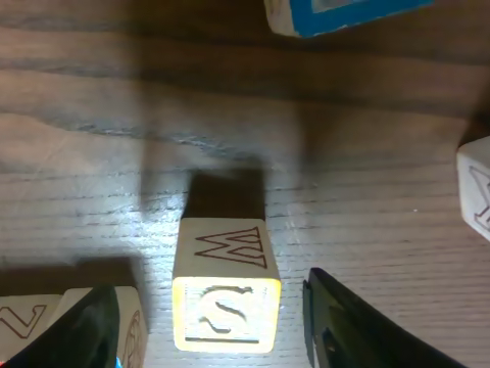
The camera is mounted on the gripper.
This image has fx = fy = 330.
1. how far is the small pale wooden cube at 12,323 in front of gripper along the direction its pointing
About 16 mm.
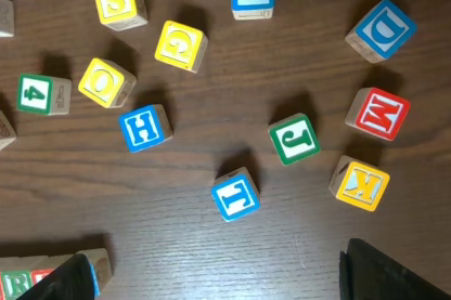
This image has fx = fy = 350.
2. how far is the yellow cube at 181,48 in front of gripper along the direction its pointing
About 197 mm.
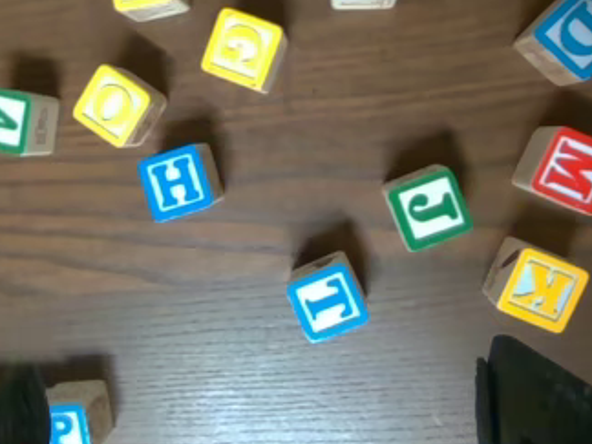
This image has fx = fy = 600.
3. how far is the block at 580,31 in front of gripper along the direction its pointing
About 181 mm.
